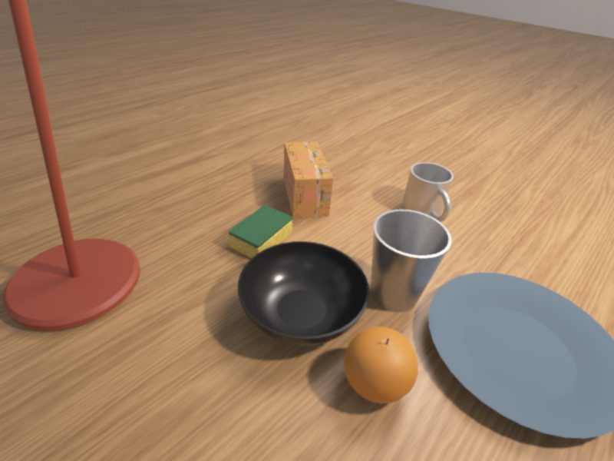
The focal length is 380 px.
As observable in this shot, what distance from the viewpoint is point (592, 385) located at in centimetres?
41.9

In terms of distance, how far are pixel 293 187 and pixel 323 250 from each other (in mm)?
143

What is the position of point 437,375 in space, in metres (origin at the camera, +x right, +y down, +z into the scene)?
(0.147, 0.163, 0.428)

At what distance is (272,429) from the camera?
1.217ft

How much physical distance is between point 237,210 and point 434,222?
0.331 m

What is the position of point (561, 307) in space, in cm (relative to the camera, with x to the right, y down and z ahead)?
(33.3, 10.1, 49.5)

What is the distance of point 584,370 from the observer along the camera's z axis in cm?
43.5

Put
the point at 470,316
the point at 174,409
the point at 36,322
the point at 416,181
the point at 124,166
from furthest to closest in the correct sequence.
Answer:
the point at 124,166, the point at 416,181, the point at 470,316, the point at 36,322, the point at 174,409

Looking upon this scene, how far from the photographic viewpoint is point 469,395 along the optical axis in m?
0.411

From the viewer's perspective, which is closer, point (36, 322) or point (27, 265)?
point (36, 322)

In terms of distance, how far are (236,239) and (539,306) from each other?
42.6 cm

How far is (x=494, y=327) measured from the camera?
480 mm

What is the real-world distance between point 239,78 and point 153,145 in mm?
509

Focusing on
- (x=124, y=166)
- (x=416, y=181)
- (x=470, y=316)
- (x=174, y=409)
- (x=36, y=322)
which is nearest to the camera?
(x=174, y=409)

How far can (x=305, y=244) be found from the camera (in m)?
0.520

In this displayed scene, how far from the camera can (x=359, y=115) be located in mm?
1026

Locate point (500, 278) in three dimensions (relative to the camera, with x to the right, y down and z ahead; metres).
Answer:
(0.270, 0.067, 0.527)

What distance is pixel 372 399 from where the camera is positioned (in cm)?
37.1

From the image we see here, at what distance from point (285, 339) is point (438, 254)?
19.2 cm

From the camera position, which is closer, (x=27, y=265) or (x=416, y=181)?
(x=27, y=265)

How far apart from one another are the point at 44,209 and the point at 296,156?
0.428 m

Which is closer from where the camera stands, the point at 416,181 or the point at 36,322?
the point at 36,322

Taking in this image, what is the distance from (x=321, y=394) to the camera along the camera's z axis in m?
0.402
